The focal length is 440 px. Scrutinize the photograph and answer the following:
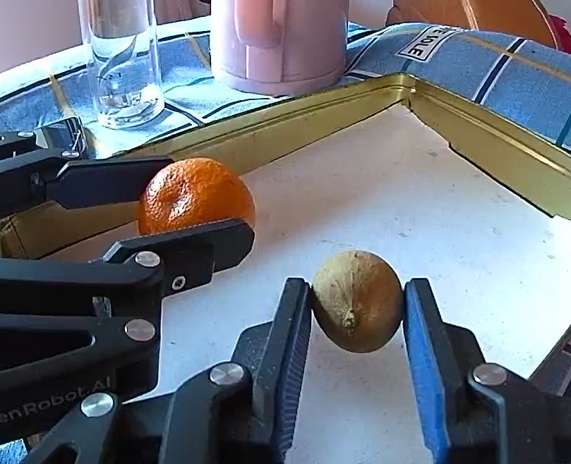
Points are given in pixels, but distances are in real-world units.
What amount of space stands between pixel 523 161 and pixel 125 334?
0.24m

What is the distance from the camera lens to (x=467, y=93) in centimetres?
32.3

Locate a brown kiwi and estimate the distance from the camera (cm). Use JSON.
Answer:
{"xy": [357, 309], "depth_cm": 11.0}

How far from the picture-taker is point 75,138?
0.993ft

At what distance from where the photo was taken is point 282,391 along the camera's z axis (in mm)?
81

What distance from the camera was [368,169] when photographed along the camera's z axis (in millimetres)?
268

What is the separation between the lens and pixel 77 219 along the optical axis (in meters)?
0.21

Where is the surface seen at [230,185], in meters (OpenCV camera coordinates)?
(-0.020, -0.017, 0.159)

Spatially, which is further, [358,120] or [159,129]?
[159,129]

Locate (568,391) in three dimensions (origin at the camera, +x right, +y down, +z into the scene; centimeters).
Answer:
(12.2, 7.7, 15.6)

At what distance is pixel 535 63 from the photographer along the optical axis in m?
0.31

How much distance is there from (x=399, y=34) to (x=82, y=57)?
0.33 meters

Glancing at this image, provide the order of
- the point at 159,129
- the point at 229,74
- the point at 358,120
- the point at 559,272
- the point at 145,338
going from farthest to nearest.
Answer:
the point at 229,74
the point at 159,129
the point at 358,120
the point at 559,272
the point at 145,338

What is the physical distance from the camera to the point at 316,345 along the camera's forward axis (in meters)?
0.18

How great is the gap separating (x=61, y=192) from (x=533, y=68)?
359 mm

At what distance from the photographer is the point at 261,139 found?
0.838 feet

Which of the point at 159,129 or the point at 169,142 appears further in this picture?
the point at 159,129

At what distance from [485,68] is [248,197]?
0.27 metres
